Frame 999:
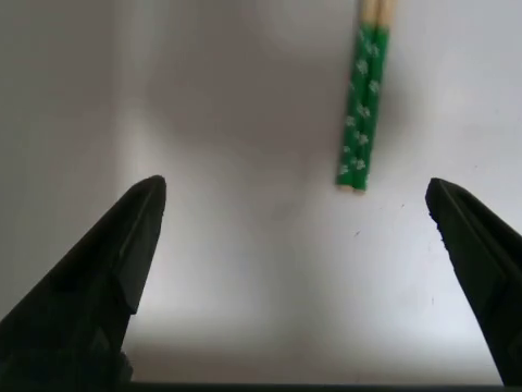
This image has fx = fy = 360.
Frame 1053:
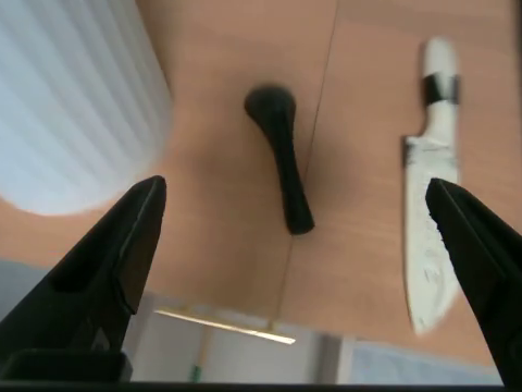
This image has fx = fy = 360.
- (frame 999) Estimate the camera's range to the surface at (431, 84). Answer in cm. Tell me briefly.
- Roughly 17.3 cm from the viewpoint.
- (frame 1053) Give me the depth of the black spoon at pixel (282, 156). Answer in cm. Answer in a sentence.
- Its depth is about 27.4 cm.
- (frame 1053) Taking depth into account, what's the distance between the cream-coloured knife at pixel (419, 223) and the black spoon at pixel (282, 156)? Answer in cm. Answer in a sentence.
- It's about 11.2 cm.
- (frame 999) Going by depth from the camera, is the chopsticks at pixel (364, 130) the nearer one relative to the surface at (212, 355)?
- Yes
